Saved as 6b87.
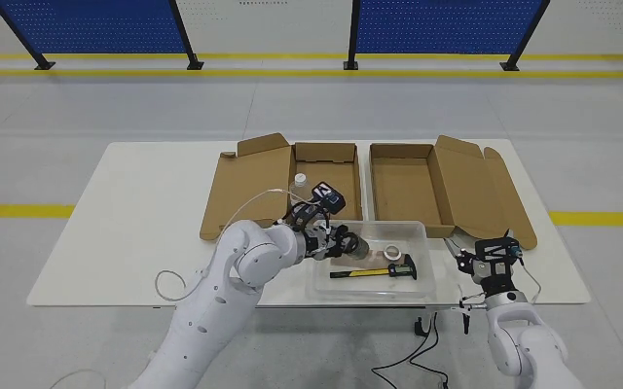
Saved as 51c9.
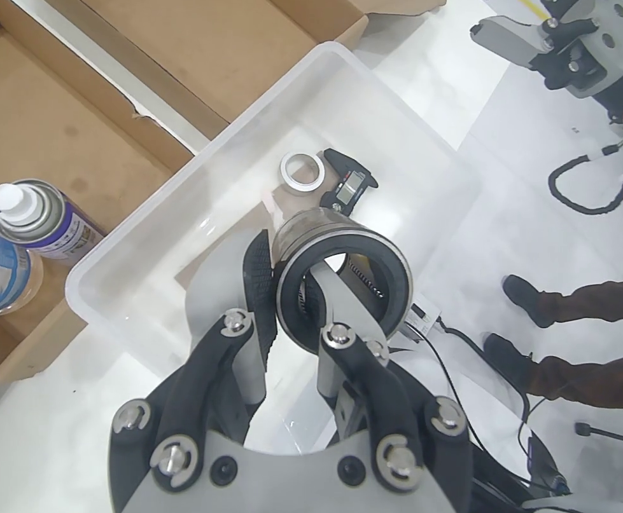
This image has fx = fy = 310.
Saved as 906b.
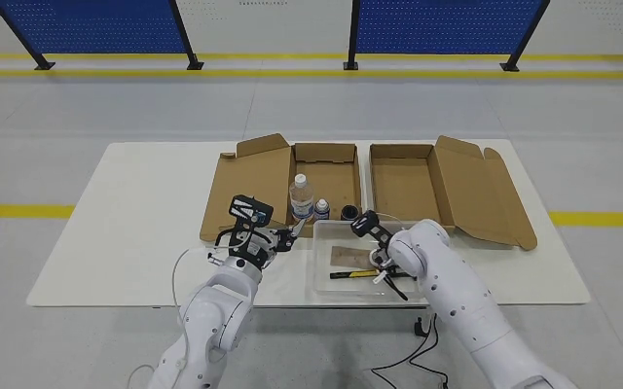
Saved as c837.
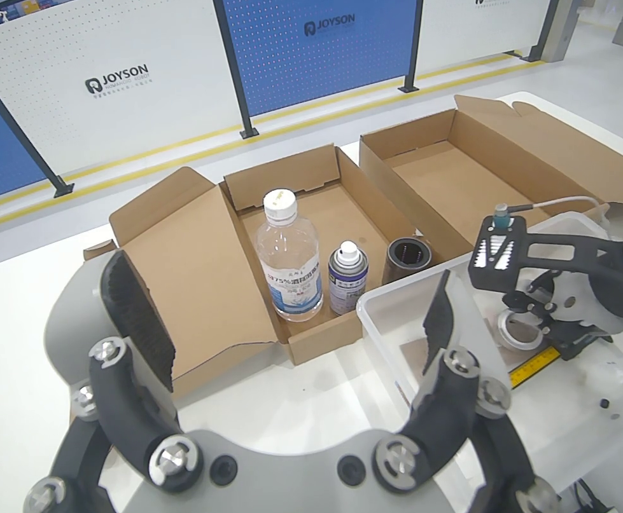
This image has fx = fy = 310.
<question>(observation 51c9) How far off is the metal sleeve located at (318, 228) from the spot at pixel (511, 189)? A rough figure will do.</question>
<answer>Around 162 centimeters.</answer>
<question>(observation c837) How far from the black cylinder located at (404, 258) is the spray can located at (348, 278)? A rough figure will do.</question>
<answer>Around 9 centimeters.</answer>
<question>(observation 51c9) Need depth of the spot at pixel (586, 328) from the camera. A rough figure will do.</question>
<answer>Around 137 centimeters.</answer>
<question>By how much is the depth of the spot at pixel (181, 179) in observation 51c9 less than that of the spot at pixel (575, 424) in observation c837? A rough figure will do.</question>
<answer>10 centimeters.</answer>
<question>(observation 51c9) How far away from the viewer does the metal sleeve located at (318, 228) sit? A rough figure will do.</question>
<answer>Around 12 centimeters.</answer>
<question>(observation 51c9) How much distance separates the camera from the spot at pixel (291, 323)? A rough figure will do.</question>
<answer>Around 12 centimeters.</answer>
